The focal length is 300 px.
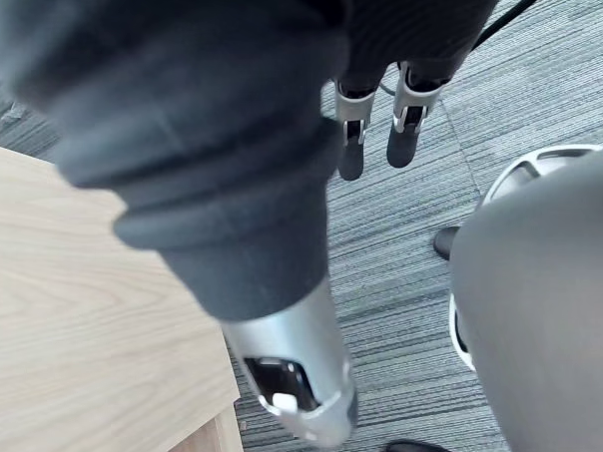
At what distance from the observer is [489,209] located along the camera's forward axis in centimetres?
9.7

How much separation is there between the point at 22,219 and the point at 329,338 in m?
0.44

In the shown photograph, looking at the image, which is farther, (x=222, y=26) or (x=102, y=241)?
(x=102, y=241)

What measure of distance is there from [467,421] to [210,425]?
468mm

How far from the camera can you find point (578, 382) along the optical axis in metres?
0.07

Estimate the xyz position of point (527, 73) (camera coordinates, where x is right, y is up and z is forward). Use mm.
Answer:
(396, 267, 553)

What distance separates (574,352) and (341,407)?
58 millimetres

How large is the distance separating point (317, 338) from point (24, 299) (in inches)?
15.93

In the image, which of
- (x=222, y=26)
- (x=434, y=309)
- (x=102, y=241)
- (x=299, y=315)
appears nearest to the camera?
(x=222, y=26)

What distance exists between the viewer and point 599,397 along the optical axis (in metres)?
0.07

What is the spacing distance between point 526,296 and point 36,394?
1.421ft

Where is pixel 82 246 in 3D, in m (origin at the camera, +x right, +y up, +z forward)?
(-0.307, -0.029, 0.414)

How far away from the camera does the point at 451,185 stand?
1.834ft

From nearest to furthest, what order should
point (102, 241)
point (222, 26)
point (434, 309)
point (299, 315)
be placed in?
point (222, 26), point (299, 315), point (102, 241), point (434, 309)

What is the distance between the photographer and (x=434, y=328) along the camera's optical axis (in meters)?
0.53

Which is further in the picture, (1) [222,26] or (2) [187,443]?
(2) [187,443]

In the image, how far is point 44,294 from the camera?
345mm

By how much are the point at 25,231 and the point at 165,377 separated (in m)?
0.28

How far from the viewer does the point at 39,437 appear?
11.25 inches

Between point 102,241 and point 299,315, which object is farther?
point 102,241

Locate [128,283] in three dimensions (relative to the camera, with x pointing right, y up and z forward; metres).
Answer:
(-0.273, -0.091, 0.465)

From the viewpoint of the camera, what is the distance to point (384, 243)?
0.57 m

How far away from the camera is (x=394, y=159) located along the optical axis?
21.2cm
